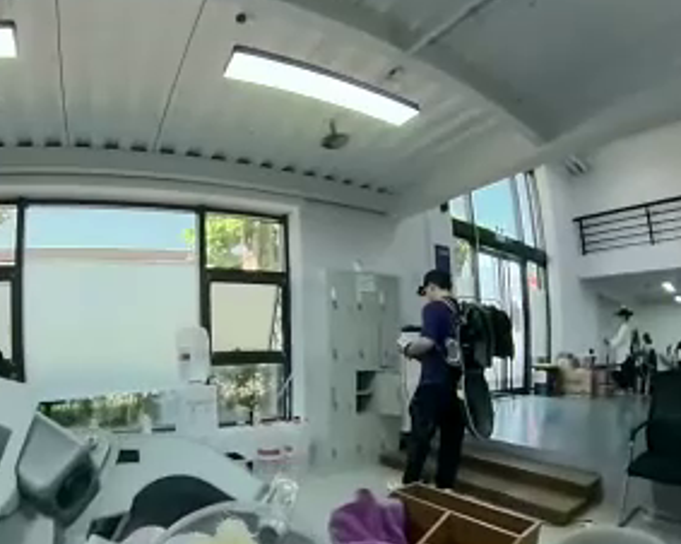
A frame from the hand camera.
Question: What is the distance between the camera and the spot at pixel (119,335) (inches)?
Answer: 110.6 inches.

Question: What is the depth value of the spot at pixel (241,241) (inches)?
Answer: 145.2 inches.

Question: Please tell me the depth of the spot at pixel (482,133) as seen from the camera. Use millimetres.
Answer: 3264 millimetres.

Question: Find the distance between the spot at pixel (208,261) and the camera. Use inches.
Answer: 135.5 inches.

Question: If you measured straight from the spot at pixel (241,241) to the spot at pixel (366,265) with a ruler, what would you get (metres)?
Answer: 1.365 metres.

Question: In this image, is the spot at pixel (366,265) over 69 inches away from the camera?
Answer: Yes.

